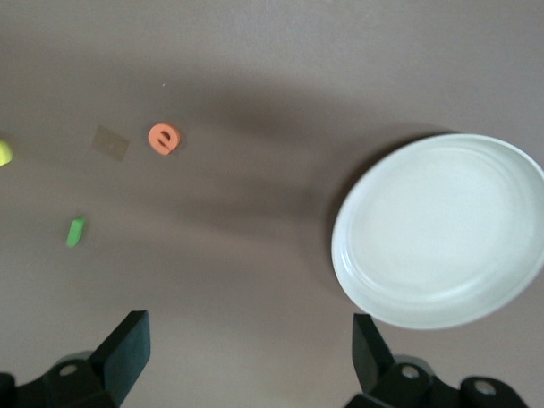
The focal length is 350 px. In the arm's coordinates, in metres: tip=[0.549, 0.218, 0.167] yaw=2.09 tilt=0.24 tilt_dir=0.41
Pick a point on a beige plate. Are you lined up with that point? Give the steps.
Beige plate: pixel (445, 230)
Spot straight below the gripper: (268, 193)
Gap right in the picture ≈ 0.169 m
Gap up in the picture ≈ -0.035 m
Picture right, in the arm's axes = (cos(yaw), sin(yaw)) = (cos(2.09), sin(2.09)) = (-0.496, 0.868)
Picture up, in the arm's axes = (-sin(yaw), cos(yaw)) = (-0.868, -0.496)
Move = gap right × picture right + gap up × picture up = 0.169 × (-0.496, 0.868) + (-0.035) × (-0.868, -0.496) = (-0.053, 0.164) m
Goal = tip + move = (0.549, 0.218) + (-0.053, 0.164) = (0.496, 0.382) m
Distance to move = √((-0.053)² + 0.164²) = 0.172 m
Lined up (within 0.02 m)? 0.172 ≥ 0.02, so no
